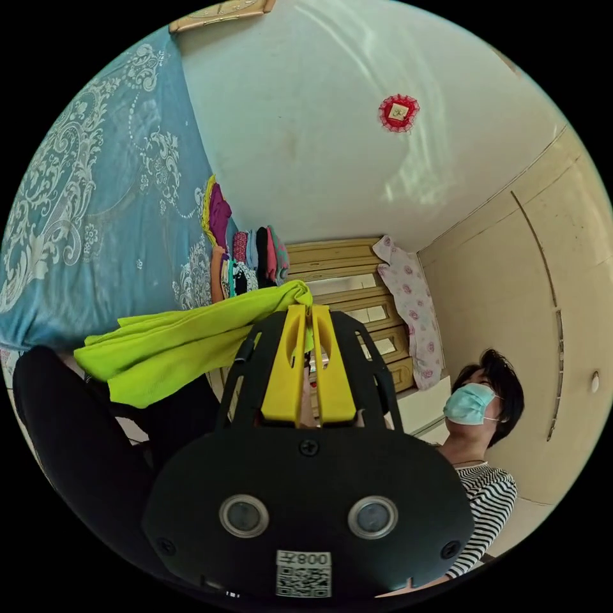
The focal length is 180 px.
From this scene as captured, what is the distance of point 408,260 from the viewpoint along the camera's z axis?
327.7 cm

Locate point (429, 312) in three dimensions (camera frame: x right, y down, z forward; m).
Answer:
(2.368, 0.046, 2.999)

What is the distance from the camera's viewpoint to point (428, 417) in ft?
8.461

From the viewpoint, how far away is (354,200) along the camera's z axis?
225.5cm

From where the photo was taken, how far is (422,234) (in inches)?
130.77

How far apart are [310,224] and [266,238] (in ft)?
2.788

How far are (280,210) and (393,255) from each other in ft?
7.569

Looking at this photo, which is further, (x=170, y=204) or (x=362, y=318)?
(x=362, y=318)

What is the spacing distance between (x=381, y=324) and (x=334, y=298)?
3.238ft

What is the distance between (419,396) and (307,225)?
141.39 inches

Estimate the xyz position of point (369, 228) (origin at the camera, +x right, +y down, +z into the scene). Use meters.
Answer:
(1.153, -1.519, 3.008)

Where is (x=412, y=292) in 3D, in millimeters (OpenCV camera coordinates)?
(1999, -330, 3040)

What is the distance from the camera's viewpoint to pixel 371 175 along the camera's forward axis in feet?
5.840

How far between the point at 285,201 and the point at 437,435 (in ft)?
15.802

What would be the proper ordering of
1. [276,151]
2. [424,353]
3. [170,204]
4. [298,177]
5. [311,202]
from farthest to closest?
1. [424,353]
2. [311,202]
3. [298,177]
4. [276,151]
5. [170,204]

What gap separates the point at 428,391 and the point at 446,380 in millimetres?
547

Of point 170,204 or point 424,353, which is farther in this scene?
point 424,353

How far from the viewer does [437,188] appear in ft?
6.286

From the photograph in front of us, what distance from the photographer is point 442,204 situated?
7.385ft

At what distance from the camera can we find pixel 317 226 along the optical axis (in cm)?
278.0

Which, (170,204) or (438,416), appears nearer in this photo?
(170,204)

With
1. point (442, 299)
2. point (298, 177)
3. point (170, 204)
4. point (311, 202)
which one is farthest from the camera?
point (442, 299)

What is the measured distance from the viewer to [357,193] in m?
2.113
